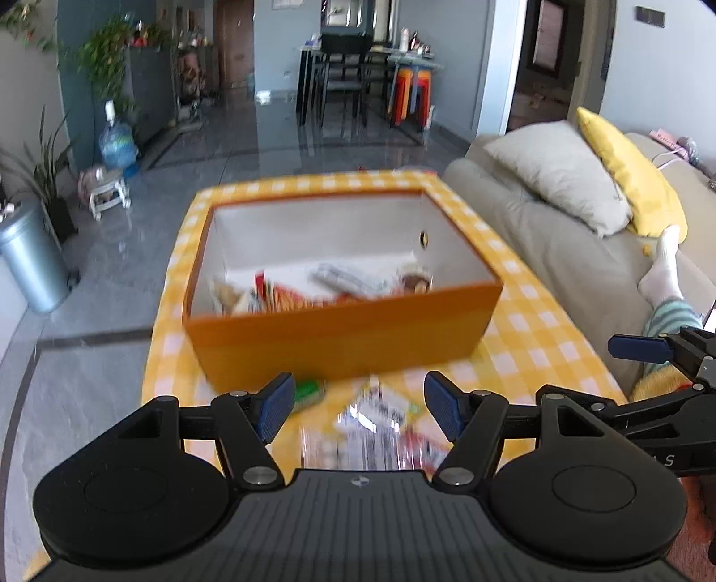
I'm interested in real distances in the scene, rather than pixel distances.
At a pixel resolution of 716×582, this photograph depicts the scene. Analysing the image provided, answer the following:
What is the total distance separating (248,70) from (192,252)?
5.24 m

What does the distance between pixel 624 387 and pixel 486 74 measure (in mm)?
2200

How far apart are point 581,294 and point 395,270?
1.257 ft

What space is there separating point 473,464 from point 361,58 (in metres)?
2.99

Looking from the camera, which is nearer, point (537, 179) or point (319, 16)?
point (537, 179)

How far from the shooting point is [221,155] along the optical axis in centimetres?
198.0

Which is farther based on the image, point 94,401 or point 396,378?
point 94,401

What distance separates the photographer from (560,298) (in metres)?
0.58

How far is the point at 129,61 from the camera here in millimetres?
1487

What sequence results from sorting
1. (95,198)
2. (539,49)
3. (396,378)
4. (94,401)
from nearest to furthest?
(396,378)
(94,401)
(95,198)
(539,49)

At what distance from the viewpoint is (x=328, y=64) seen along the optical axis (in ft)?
7.36

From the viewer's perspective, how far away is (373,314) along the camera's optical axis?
10.76 inches

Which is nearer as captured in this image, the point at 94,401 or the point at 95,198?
the point at 94,401

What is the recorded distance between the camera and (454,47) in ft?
6.67

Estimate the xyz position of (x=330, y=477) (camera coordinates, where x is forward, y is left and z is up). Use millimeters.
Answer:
(60, 6, -36)

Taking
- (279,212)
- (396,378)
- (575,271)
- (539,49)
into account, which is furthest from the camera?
(539,49)

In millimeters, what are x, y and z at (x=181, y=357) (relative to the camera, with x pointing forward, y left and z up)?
(328, 198, -65)

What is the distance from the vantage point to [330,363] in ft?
1.00

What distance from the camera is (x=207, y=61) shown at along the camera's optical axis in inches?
145.25

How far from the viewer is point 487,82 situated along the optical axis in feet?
5.92

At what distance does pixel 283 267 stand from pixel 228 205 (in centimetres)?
12.1

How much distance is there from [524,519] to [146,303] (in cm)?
114.0

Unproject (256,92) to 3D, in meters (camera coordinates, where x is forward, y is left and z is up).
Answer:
(3.676, 1.384, 2.754)
